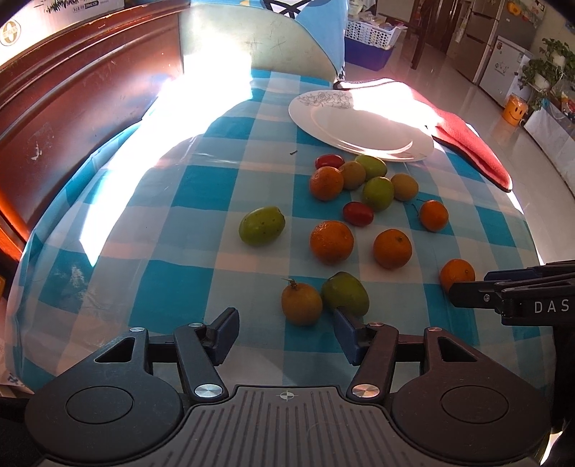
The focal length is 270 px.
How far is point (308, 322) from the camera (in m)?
0.171
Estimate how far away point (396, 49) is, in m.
2.138
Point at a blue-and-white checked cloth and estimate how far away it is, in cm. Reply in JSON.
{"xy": [148, 248], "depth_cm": 20.5}
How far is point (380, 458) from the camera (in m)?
0.038
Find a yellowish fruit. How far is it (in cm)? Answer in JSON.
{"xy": [406, 188], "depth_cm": 24.7}
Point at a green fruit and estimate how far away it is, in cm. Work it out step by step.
Position in the image: (262, 226)
Edges: (240, 237), (283, 216)
Span in pixels = √((283 - 240)² + (237 - 216)²) = 48 px
Actual span ≈ 3.7 cm
Depth = focal length × actual span / span in pixels = 270 × 3.7 / 48 = 20.8 cm
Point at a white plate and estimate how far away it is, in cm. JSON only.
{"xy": [328, 115], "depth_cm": 34.6}
